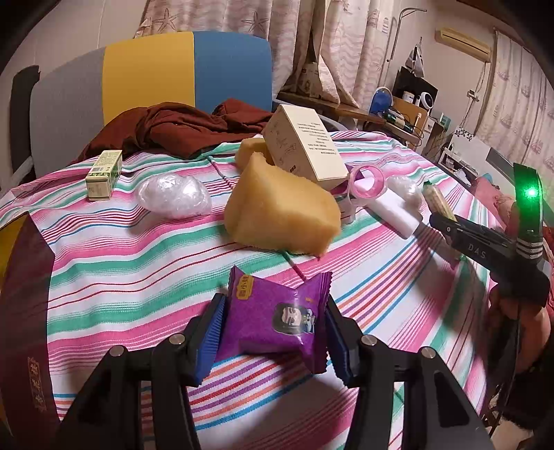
Q: Looking from the camera, how much further away is the point at (453, 267) than the point at (340, 331)?
a. 1.6 inches
b. 4.1 inches
c. 2.5 inches
A: b
Q: From where this photo was taken, how far away is the point at (366, 93)?
a. 49.2 inches
b. 6.0 inches
c. 24.4 inches
d. 12.1 inches
A: a
Q: What's the depth of the point at (250, 179) in this frame?
a. 5.4 inches
b. 2.5 inches
A: a
Q: The point at (436, 221) vs the point at (220, 275): is the first one farther from the camera?
a. Yes
b. No
A: a
Q: For this image, determine the depth of the point at (330, 323).
a. 6.1 inches
b. 2.0 inches
c. 3.5 inches
A: c
